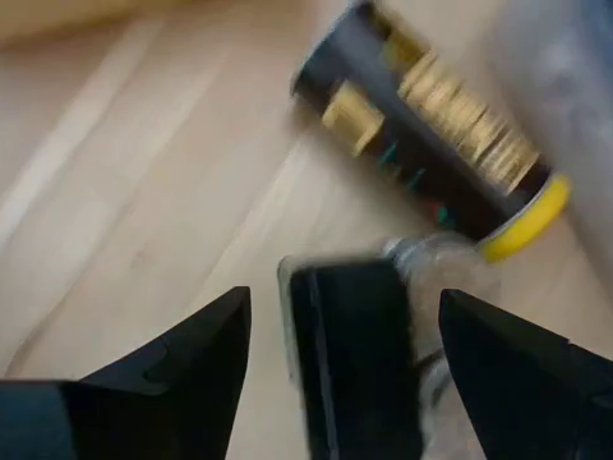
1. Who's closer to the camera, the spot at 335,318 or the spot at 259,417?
The spot at 335,318.
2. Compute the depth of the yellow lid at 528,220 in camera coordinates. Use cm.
15.0 centimeters.
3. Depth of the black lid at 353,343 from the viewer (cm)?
12.6 centimeters.
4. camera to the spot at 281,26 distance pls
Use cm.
19.6 centimeters.
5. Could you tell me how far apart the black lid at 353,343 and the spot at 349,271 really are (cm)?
2.2 centimeters.
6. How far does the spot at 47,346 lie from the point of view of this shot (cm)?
17.7 centimeters.
